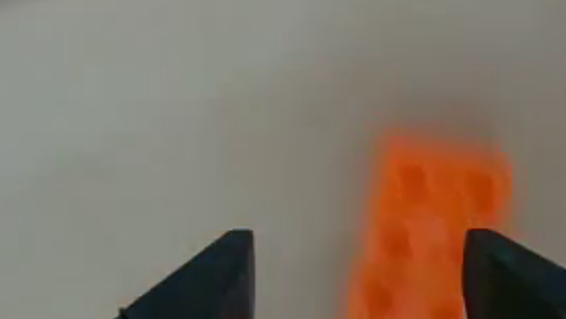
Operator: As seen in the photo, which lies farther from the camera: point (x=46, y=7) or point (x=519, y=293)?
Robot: point (x=46, y=7)
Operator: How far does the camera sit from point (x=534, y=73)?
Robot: ~171 millimetres
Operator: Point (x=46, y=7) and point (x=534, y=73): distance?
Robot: ~133 millimetres
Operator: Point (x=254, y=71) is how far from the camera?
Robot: ~180 millimetres
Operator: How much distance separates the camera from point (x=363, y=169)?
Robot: ~182 millimetres
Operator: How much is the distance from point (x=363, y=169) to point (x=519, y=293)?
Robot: ~102 millimetres
